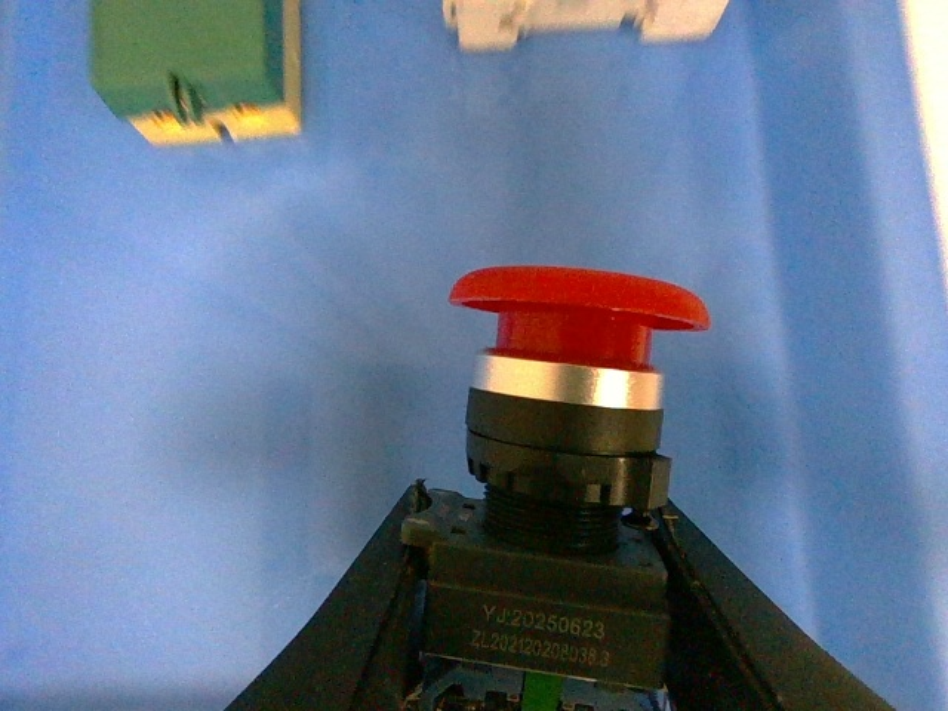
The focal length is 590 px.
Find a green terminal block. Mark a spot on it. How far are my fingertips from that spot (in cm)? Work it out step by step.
Where the fingertips would meet: at (525, 488), depth ≈ 10.2 cm
Green terminal block: at (196, 70), depth ≈ 13.9 cm
Forward = object depth − fingertip depth = 13.9 − 10.2 = 3.7 cm
Right of the fingertips ≈ -7.5 cm
Down from the fingertips ≈ -9.1 cm
Straight-line distance = √(forward² + right² + down²) = √(3.7² + (-7.5)² + (-9.1)²) = 12.4 cm
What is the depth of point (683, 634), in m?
0.08
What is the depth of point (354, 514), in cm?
15.1
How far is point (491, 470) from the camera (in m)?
0.08
